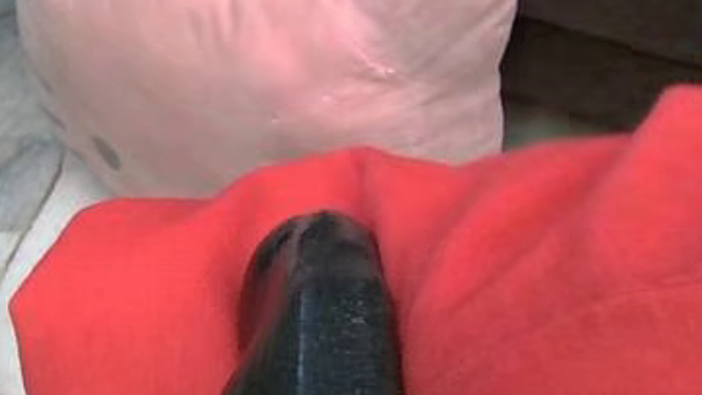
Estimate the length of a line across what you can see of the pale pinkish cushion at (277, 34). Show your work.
Physical span ≈ 36.6 cm
Opposite edges: (19, 8), (499, 58)
Span in the image = √((499 − 19)² + (58 − 8)²) = 483 px
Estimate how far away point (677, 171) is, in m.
0.068
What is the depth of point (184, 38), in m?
0.541
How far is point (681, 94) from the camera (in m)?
0.077
